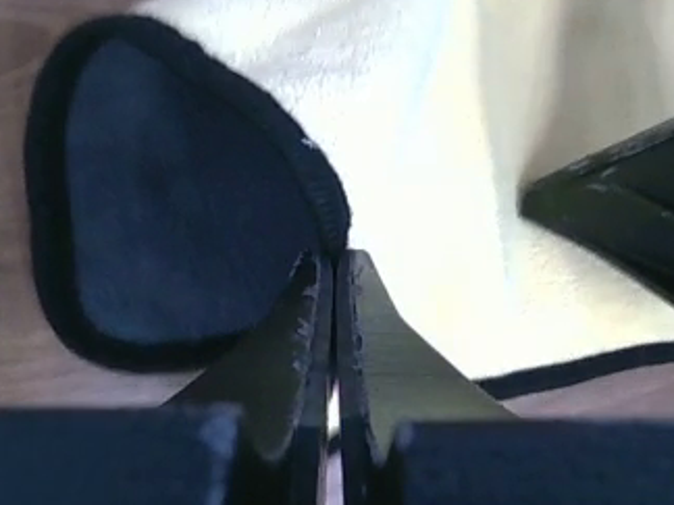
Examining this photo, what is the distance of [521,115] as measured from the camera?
27.1cm

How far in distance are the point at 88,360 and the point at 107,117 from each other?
6.8 centimetres

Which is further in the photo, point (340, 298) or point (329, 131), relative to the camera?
point (329, 131)

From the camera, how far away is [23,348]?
227 millimetres

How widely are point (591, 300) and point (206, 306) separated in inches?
5.40

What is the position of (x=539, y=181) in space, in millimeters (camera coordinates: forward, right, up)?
(268, 67, 24)

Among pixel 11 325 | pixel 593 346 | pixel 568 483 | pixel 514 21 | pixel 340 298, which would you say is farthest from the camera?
pixel 593 346

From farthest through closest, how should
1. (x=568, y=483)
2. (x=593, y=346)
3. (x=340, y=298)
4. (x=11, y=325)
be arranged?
(x=593, y=346), (x=11, y=325), (x=340, y=298), (x=568, y=483)

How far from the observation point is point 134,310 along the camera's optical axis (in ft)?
0.766

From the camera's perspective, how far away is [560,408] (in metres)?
0.290

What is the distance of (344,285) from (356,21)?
0.466 ft

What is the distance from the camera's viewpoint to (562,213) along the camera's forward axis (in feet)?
0.852

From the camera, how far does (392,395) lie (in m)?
0.083

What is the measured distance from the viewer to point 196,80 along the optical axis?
0.733 ft

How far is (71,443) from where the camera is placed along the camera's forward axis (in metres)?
0.034

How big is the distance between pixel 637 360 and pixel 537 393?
43mm

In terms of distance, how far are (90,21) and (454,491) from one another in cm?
21.7

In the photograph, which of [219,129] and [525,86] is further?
[525,86]

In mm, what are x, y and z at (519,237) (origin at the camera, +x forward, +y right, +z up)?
(275, 62, 6)

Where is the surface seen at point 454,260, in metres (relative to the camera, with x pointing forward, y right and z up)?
(0.267, 0.038, -0.002)

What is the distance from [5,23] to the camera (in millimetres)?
218

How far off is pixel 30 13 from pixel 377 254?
0.124 m

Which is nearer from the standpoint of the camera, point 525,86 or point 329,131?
point 329,131
